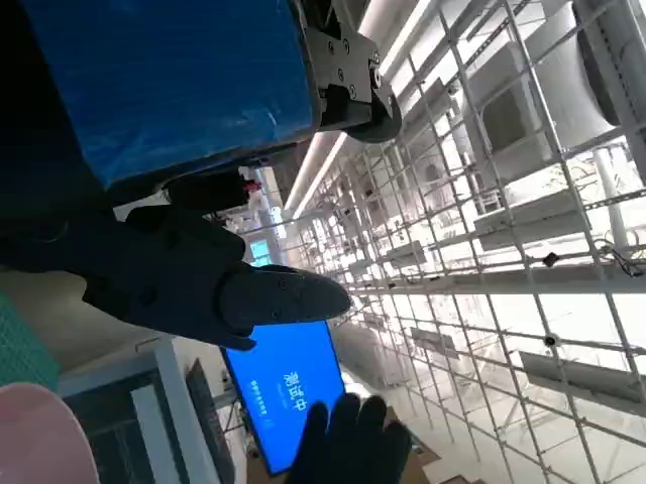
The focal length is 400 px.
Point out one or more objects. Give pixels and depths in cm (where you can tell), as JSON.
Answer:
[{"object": "white ceiling grid", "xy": [506, 201]}, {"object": "blue screen", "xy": [289, 387], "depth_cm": 127.2}]

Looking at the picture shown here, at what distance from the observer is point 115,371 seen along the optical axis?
105.3 cm

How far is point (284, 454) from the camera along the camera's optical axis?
125.6cm

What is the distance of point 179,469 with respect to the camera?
102.4 cm

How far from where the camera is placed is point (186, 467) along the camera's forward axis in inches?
40.09

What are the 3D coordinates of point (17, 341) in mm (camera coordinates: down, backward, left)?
(115, -465, 361)

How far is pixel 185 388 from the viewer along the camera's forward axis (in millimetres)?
1042

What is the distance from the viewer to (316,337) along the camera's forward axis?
4.287 ft

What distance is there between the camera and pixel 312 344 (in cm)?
130.2

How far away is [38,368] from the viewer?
1.611ft
